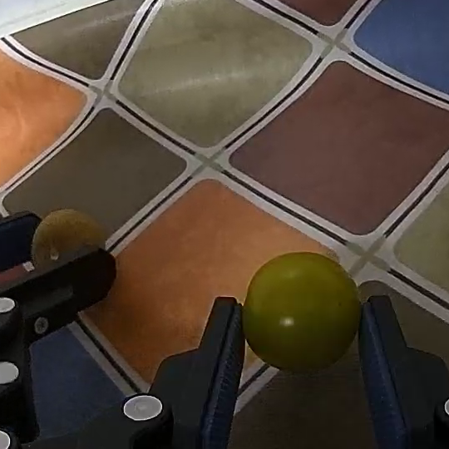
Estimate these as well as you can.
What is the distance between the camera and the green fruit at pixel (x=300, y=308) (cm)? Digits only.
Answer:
10.7
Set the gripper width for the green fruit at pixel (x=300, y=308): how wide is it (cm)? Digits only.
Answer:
2.6
